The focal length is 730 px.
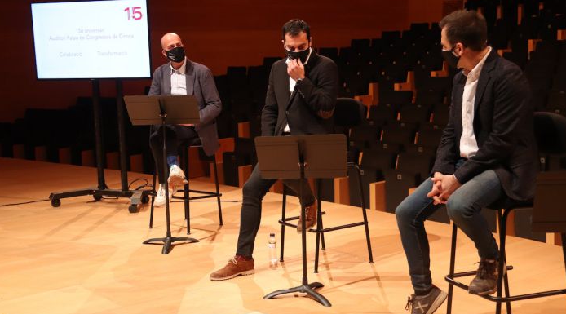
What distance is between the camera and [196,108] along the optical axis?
12.7 ft

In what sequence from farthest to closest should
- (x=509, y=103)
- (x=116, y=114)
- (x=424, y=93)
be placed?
(x=116, y=114) > (x=424, y=93) > (x=509, y=103)

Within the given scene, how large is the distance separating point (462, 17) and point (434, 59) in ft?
17.8

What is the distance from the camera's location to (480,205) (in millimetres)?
2486

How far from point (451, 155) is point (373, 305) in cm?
73

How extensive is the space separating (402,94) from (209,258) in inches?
130

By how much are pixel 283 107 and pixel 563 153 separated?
1359 mm

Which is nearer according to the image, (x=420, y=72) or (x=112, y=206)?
(x=112, y=206)

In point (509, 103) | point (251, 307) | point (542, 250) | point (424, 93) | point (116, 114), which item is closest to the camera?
point (509, 103)

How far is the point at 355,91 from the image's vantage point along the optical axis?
24.7 ft

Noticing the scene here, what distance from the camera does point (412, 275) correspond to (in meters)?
2.74

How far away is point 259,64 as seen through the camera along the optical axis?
10.4 meters

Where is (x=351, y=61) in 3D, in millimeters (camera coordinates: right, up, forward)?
(800, 1121, 8631)

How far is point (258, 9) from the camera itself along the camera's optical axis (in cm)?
1032

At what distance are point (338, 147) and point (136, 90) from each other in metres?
6.63

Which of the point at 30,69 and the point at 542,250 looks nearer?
the point at 542,250

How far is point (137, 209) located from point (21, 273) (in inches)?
52.9

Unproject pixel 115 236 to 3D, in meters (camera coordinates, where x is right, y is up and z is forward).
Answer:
(-0.99, -0.47, 4.31)

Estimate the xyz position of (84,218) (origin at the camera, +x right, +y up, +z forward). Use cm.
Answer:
(-129, -40, 478)

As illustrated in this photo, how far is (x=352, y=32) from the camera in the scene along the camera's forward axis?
11336 mm

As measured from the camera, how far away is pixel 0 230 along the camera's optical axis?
4514 mm

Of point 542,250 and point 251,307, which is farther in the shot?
point 542,250

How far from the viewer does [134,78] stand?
15.9 feet
